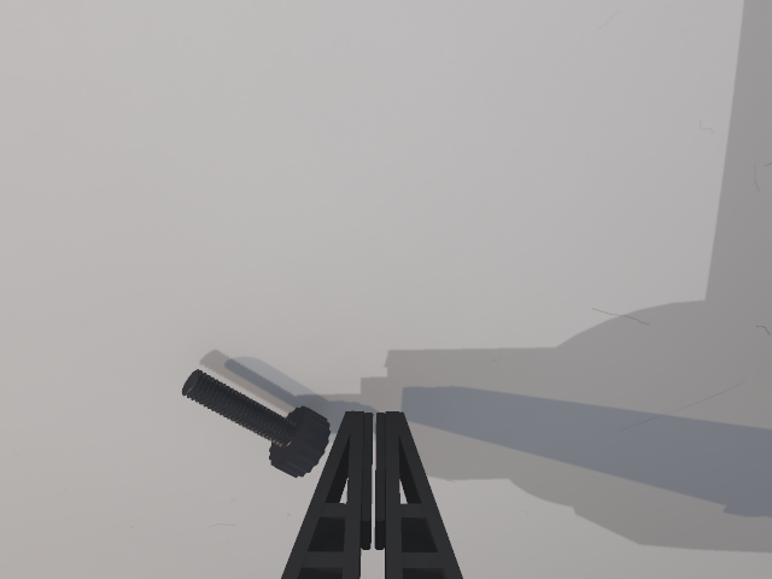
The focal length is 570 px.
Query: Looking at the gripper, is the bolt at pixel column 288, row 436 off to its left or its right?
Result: left
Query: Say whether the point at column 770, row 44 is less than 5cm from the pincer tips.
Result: no
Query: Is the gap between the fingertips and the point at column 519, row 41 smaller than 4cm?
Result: no
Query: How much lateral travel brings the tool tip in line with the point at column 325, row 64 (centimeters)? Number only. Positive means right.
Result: -0.7
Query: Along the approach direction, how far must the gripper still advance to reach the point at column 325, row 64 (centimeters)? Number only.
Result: 1.0
